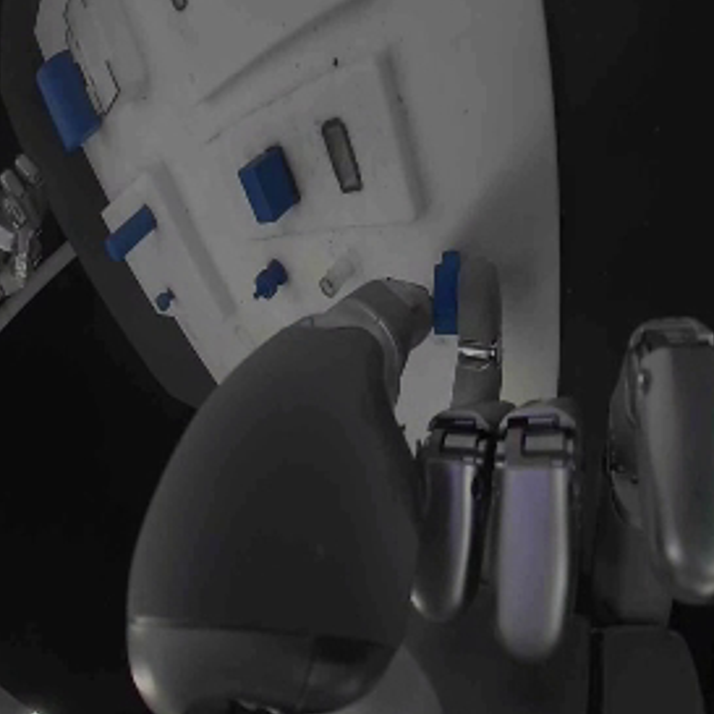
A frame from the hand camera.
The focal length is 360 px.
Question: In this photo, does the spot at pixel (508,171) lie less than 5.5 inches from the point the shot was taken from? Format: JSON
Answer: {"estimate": true}

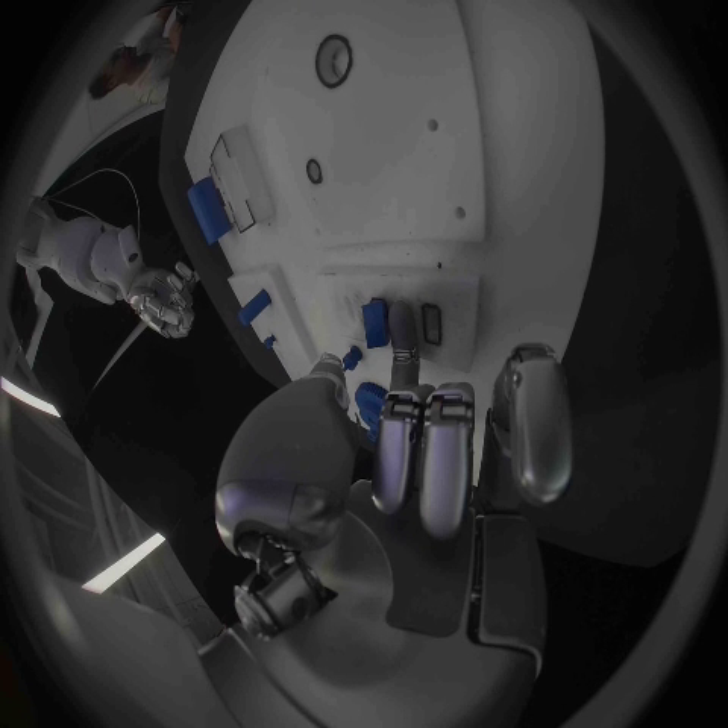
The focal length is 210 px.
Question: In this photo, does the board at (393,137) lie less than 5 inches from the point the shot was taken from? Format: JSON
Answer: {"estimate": true}

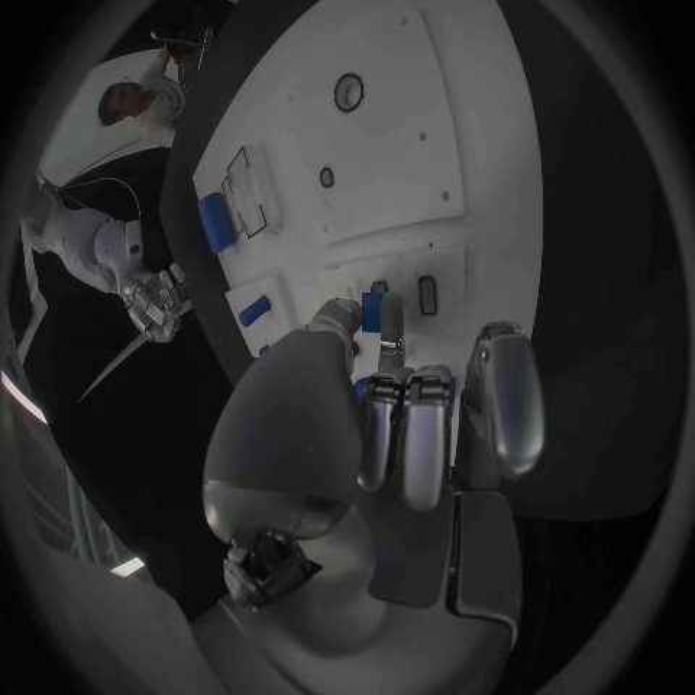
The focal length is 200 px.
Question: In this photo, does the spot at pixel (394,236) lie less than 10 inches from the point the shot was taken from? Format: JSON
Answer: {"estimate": true}

